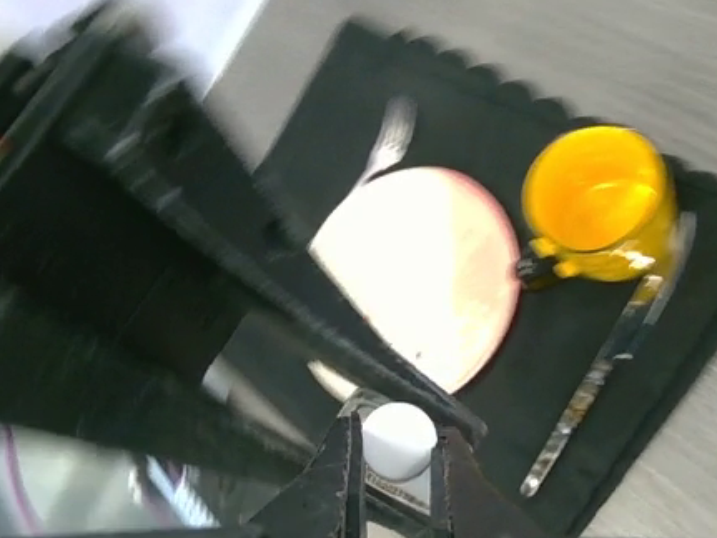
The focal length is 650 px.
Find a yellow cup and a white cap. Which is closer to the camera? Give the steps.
Yellow cup: pixel (599, 194), depth ≈ 48.8 cm
White cap: pixel (403, 455), depth ≈ 13.8 cm
Depths: 13.8 < 48.8
Closer: white cap
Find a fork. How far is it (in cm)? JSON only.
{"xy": [400, 122], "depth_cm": 59.5}
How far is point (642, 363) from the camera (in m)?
0.464
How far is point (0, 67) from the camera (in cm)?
10.9
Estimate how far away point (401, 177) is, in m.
0.576
